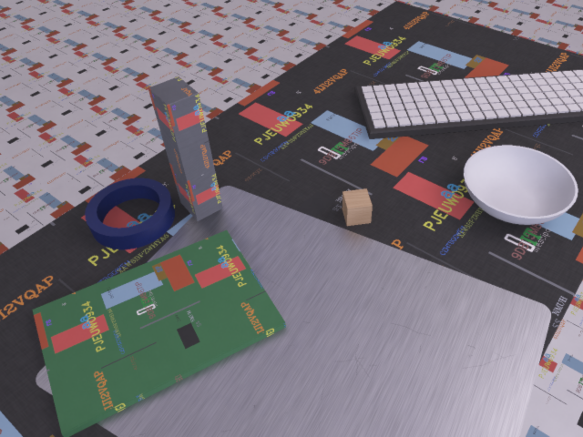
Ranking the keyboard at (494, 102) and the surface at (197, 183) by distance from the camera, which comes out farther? keyboard at (494, 102)
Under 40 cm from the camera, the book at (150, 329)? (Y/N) N
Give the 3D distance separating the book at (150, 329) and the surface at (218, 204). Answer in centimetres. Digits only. 18.7
